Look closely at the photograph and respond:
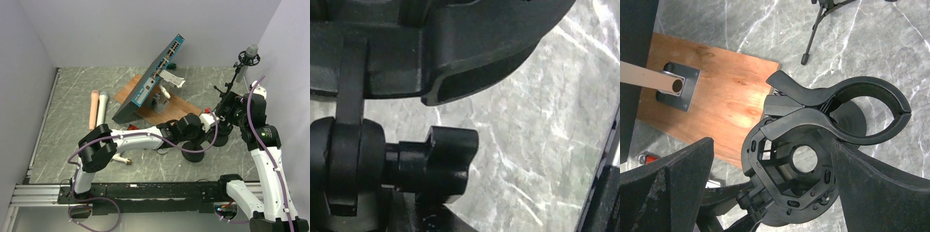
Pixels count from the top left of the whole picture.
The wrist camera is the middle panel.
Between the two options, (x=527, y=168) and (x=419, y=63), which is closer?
(x=419, y=63)

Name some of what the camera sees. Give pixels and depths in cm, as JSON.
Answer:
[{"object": "swivel joint", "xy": [346, 157], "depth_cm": 8.1}]

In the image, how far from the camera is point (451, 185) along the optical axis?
91mm

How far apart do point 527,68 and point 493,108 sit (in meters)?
0.043

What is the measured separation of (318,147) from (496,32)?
44 mm

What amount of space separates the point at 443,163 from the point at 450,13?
0.107 ft

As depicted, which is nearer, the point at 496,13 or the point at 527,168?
the point at 496,13

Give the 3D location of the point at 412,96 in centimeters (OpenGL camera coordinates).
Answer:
(-1.3, 0.5, -9.3)

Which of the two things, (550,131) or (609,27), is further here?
(609,27)

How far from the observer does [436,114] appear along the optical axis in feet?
0.942

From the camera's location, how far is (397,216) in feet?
0.289

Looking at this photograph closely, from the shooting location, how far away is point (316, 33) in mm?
86

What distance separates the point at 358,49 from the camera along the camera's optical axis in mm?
84

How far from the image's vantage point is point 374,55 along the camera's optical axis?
0.089 m

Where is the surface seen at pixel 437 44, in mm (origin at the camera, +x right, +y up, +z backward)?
(-6, 15, -84)

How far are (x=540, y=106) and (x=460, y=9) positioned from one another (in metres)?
0.237

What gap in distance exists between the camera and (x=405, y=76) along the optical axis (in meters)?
0.091

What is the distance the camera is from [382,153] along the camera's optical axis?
0.085 meters
